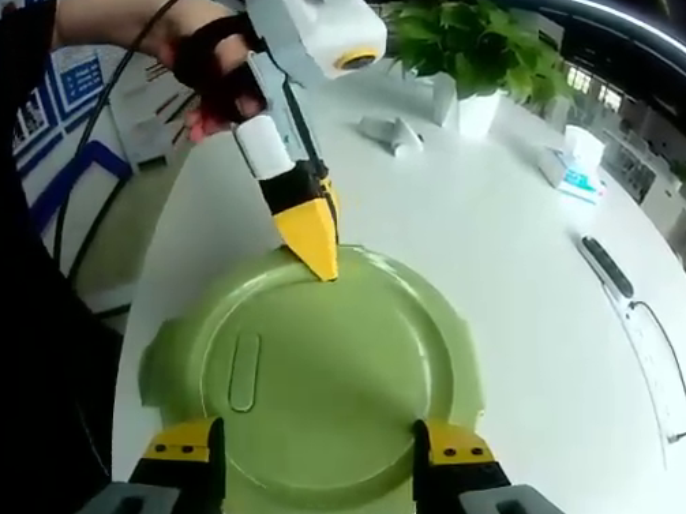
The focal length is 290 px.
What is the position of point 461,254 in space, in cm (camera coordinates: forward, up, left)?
(29.4, 0.5, -12.8)

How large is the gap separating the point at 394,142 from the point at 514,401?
38.5 centimetres

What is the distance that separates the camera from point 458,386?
0.120m

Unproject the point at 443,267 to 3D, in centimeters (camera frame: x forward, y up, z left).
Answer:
(27.8, -0.9, -10.1)

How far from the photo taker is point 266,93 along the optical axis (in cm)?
12.1

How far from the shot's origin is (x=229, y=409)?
11.5 centimetres

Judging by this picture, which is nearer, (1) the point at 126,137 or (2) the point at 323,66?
(2) the point at 323,66

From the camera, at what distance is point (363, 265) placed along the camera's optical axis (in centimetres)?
17.1

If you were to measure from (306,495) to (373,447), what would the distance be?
36 millimetres

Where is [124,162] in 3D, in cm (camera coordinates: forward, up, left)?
(180.4, 84.6, 177.1)

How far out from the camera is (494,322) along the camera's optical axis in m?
0.237

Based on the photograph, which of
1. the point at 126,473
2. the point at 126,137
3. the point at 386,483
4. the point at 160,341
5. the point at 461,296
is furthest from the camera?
the point at 126,137

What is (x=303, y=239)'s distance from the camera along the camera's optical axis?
0.510ft

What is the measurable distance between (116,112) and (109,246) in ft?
3.691

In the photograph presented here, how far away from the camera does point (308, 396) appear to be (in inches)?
4.78

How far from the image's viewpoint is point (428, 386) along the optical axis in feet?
0.413

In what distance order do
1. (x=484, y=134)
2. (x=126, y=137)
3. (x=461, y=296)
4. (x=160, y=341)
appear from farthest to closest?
(x=126, y=137)
(x=484, y=134)
(x=461, y=296)
(x=160, y=341)

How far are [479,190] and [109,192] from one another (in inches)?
95.31

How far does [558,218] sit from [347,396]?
1.474 ft

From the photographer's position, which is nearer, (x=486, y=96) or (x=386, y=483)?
(x=386, y=483)

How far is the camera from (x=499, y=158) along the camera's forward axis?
49.0 centimetres

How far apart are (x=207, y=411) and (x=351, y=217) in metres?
0.251

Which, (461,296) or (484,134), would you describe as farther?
(484,134)
